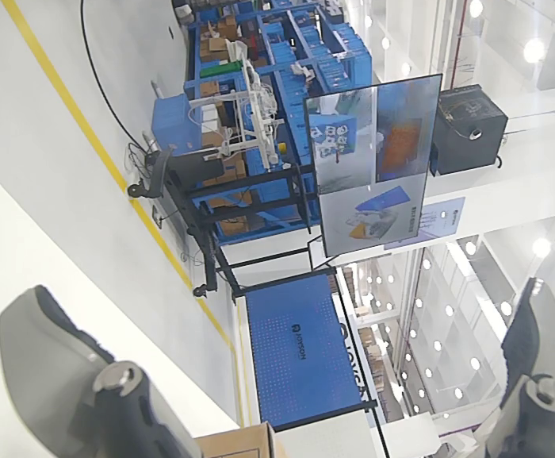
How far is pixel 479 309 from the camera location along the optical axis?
5377mm

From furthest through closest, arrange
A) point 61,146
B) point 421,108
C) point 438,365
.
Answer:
point 438,365 → point 421,108 → point 61,146

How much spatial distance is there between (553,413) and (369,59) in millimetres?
4499

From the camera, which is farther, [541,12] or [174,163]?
[541,12]

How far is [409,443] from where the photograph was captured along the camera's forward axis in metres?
4.894

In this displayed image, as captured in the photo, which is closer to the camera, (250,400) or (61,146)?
(61,146)

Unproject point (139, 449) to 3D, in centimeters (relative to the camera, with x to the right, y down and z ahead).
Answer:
(-2.5, 4.0, 7.0)

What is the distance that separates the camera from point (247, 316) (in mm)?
3877

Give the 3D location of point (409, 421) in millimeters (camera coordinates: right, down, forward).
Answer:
(1907, 2818, 5107)

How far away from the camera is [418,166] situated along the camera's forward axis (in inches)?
101.26

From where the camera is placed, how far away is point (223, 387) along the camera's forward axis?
2.958m

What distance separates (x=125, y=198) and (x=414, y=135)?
5.713 feet

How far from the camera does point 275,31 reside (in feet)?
15.665

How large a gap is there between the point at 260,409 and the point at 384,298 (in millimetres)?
3123

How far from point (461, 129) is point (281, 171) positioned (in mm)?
1760

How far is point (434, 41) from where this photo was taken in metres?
4.906

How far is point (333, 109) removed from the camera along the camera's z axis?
2225 millimetres

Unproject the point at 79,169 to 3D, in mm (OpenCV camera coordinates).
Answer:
(-843, -251, 1803)

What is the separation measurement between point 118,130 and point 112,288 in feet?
3.303

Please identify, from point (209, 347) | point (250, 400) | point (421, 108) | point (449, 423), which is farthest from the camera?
point (449, 423)

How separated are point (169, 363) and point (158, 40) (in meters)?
3.674

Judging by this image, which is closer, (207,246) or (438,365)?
(207,246)

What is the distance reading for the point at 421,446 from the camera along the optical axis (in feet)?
16.005
